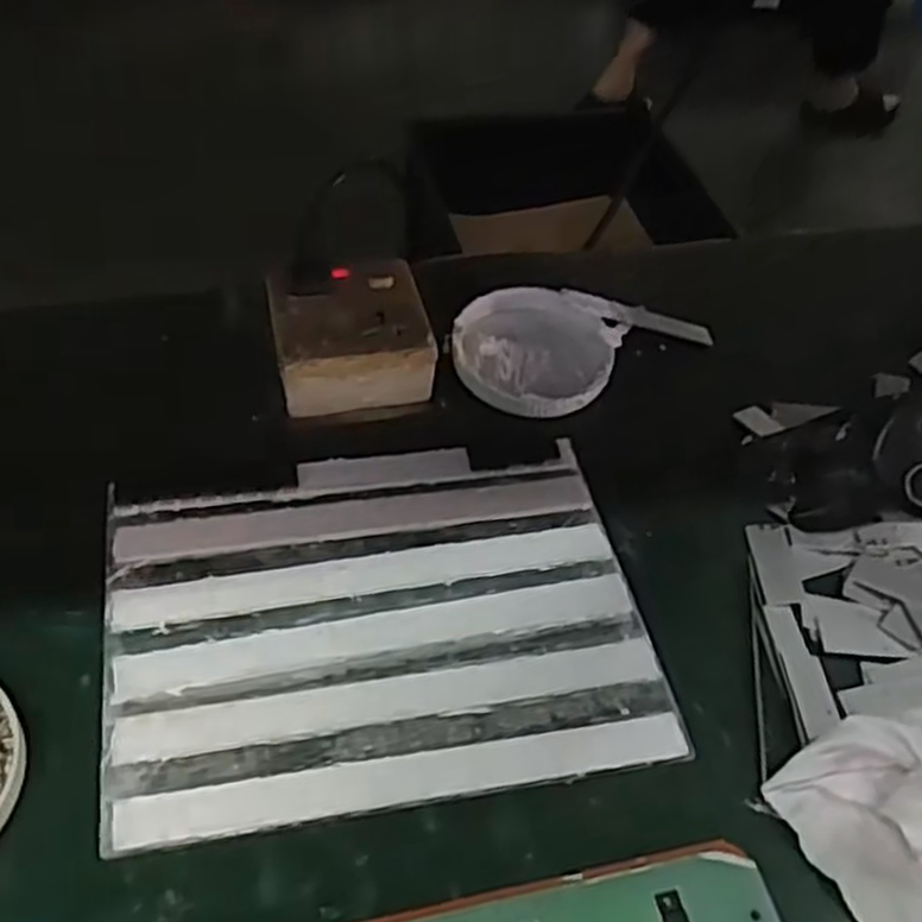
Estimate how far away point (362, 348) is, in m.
0.516
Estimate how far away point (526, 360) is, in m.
0.550
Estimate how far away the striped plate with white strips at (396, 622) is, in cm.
43.1
